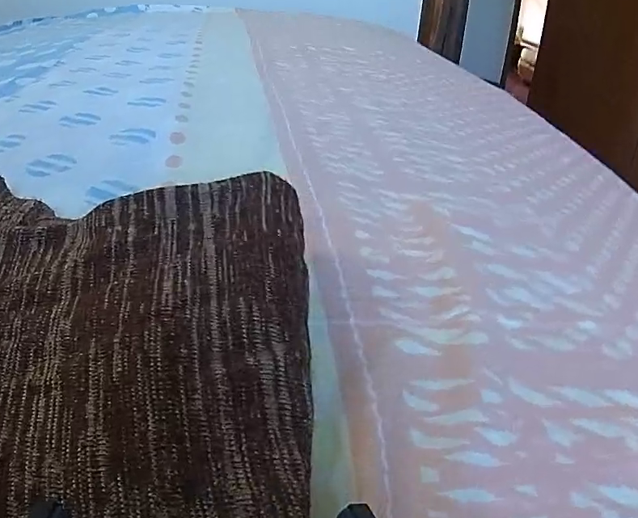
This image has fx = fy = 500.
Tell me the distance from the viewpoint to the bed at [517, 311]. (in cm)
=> I'd estimate 19.8 centimeters.
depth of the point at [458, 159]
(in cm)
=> Around 34.1 centimeters.
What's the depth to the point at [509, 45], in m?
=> 3.741 meters from the camera.
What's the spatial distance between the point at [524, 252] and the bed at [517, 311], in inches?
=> My estimate is 2.2 inches.
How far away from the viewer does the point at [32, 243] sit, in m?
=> Somewhere near 0.170 meters.
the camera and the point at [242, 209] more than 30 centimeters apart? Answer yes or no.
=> No
